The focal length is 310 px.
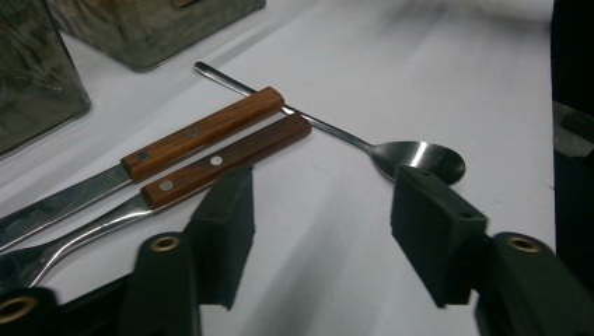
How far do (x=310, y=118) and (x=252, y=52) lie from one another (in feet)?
0.270

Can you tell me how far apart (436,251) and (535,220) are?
14.4cm

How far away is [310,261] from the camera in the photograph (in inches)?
5.51

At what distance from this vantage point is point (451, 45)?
29.3 centimetres

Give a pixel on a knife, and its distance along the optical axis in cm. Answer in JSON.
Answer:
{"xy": [168, 143], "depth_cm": 15.8}

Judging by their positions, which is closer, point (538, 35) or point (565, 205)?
point (565, 205)

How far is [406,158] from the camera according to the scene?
0.176 meters

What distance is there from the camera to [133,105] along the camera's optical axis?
18.4cm

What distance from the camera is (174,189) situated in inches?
5.60

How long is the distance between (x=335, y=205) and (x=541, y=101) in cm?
22.0

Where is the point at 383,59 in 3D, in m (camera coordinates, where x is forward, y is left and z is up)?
(0.259, -0.073, 0.093)

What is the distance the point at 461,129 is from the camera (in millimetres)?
215

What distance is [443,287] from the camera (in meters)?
0.072

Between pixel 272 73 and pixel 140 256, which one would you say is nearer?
pixel 140 256

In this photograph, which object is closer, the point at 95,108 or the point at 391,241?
the point at 391,241

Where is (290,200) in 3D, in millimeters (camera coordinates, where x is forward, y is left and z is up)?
(159, 3, -17)

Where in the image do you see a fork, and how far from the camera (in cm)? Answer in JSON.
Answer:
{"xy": [174, 181], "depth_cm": 14.5}

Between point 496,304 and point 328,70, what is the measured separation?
0.671ft

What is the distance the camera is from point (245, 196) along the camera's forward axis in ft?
0.289
